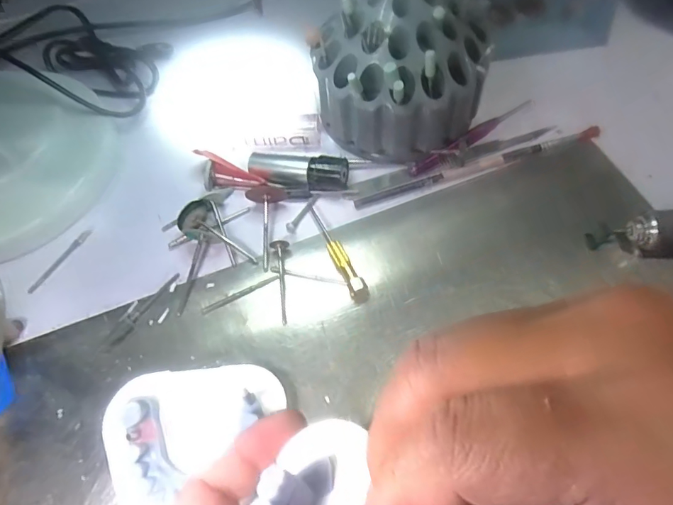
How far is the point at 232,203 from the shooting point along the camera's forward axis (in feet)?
0.948

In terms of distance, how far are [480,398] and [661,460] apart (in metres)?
0.031

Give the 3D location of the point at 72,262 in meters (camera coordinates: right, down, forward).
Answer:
(-0.152, 0.006, 0.275)

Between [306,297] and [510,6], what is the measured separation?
0.869 ft

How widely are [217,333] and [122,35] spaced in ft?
0.861

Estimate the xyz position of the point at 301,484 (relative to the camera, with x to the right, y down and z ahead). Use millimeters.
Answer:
(-11, 71, 146)

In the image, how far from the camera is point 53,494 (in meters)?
0.214

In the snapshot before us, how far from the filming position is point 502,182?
0.911ft

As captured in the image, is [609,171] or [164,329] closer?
[164,329]

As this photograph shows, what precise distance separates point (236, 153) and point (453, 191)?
138 mm

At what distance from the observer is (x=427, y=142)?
0.281 meters

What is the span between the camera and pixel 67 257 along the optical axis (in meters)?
0.277

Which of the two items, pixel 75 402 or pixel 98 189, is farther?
pixel 98 189

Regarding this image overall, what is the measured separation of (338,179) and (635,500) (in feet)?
0.732

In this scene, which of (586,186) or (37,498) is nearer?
(37,498)

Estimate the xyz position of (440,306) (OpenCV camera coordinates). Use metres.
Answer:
(0.053, 0.028, 0.243)

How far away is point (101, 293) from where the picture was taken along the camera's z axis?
10.42 inches

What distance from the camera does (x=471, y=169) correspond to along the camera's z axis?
11.21 inches

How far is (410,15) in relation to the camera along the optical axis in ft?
0.802

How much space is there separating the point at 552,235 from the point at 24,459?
0.938ft

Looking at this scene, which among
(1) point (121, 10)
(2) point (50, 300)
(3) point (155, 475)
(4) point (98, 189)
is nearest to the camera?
(3) point (155, 475)

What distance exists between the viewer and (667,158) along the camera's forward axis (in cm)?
28.6

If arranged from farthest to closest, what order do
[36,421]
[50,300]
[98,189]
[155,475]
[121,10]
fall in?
[121,10]
[98,189]
[50,300]
[36,421]
[155,475]
